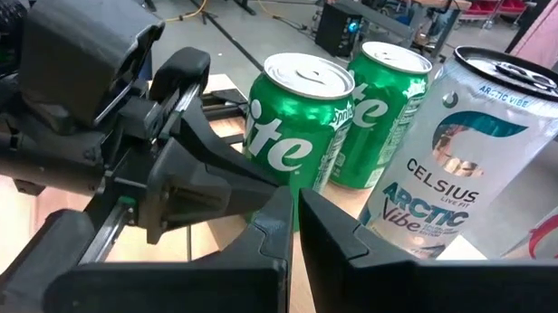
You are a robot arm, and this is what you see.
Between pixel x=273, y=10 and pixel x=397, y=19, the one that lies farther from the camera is pixel x=273, y=10.
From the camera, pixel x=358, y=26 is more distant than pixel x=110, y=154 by 3.03 m.
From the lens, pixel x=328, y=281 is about 0.07 m away.
